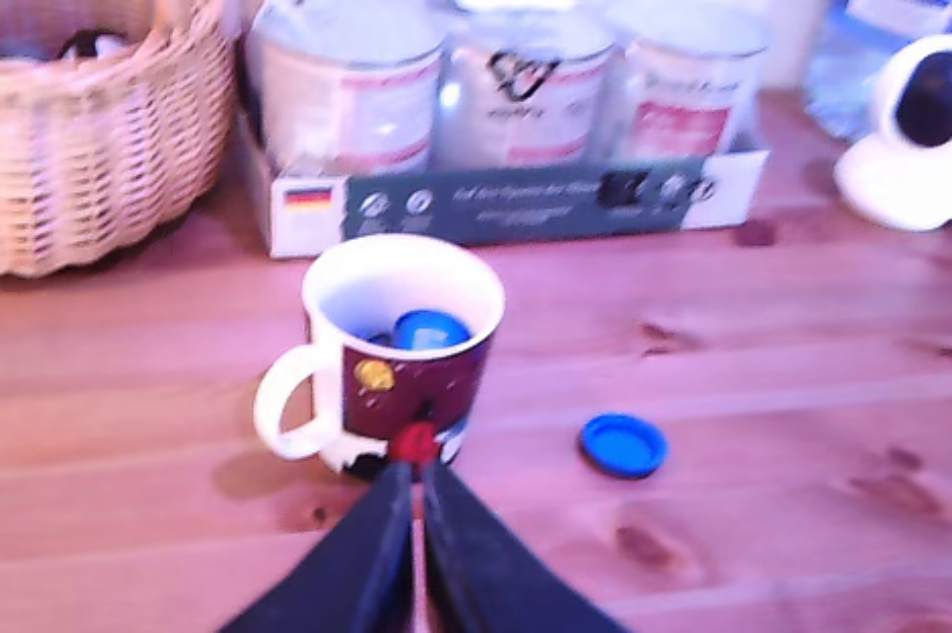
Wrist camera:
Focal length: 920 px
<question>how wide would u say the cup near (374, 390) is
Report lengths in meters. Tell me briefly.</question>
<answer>The breadth of the cup near (374, 390) is about 0.073 m.</answer>
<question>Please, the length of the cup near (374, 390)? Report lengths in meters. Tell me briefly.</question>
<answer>End to end, the cup near (374, 390) spans about 0.106 m.</answer>
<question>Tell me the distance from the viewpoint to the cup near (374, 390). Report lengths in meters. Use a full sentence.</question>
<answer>The picture puts the cup near (374, 390) at a depth of 0.356 m.</answer>
